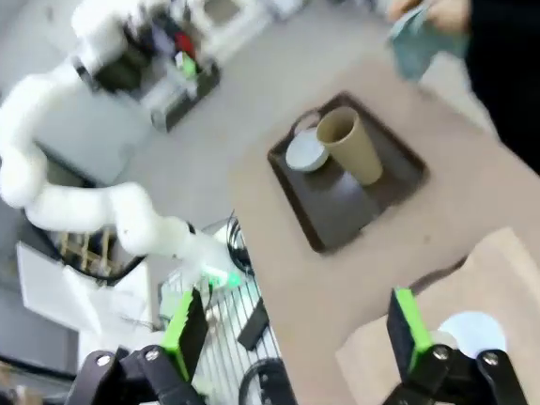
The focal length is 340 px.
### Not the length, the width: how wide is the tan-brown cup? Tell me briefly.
Close to 78 mm.

